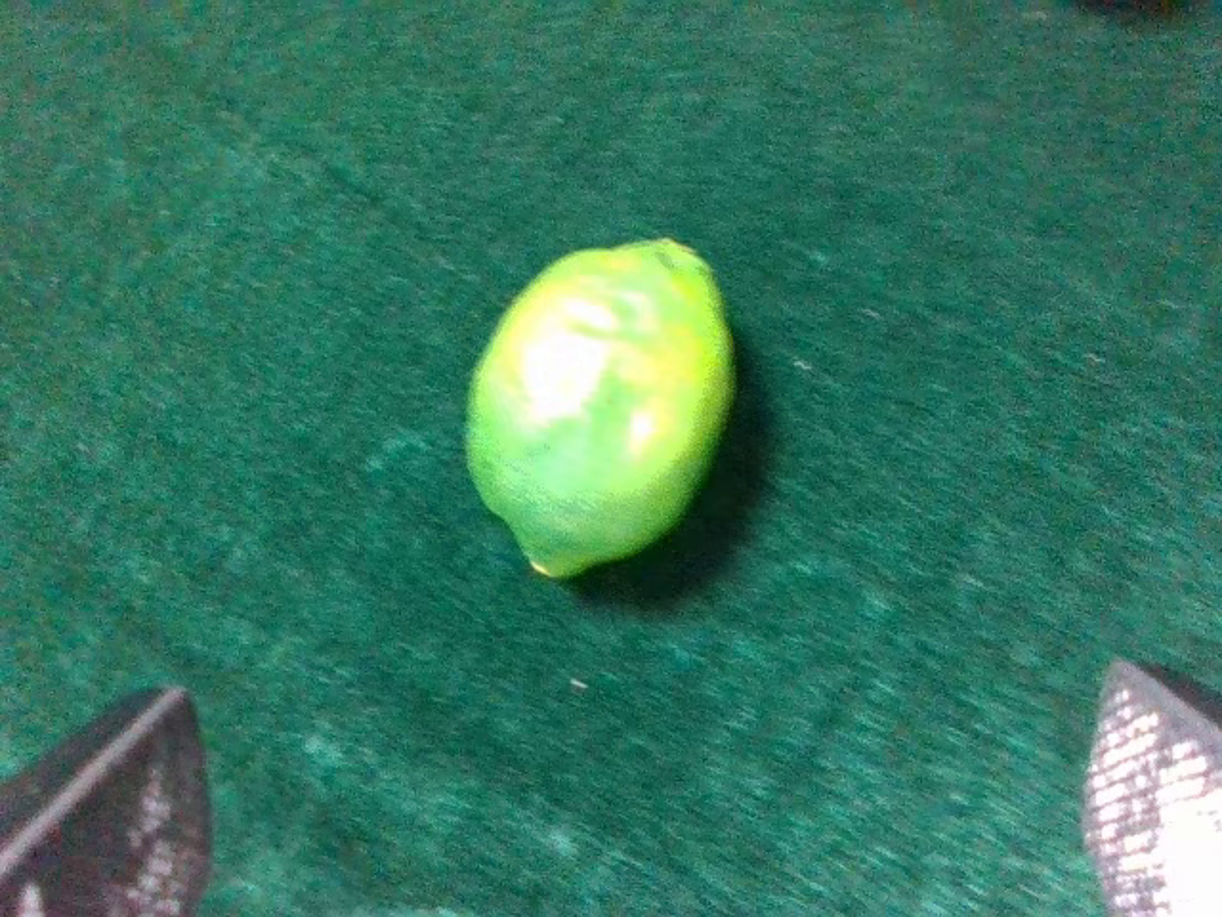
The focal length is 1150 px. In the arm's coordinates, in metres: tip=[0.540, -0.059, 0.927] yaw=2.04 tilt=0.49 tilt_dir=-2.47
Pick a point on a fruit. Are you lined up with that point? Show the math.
Fruit: at (604, 373)
Going straight down, the gripper lands at: (700, 639)
Gap right in the picture ≈ -0.019 m
Gap up in the picture ≈ 0.065 m
Picture right, in the arm's axes = (cos(yaw), sin(yaw)) = (cos(2.04), sin(2.04)) = (-0.452, 0.892)
Picture up, in the arm's axes = (-sin(yaw), cos(yaw)) = (-0.892, -0.452)
Move = gap right × picture right + gap up × picture up = -0.019 × (-0.452, 0.892) + 0.065 × (-0.892, -0.452) = (-0.049, -0.046) m
Goal = tip + move = (0.540, -0.059) + (-0.049, -0.046) = (0.491, -0.105) m
Length of the move = √((-0.049)² + (-0.046)²) = 0.067 m
Lined up (within 0.02 m)? 0.067 ≥ 0.02, so no
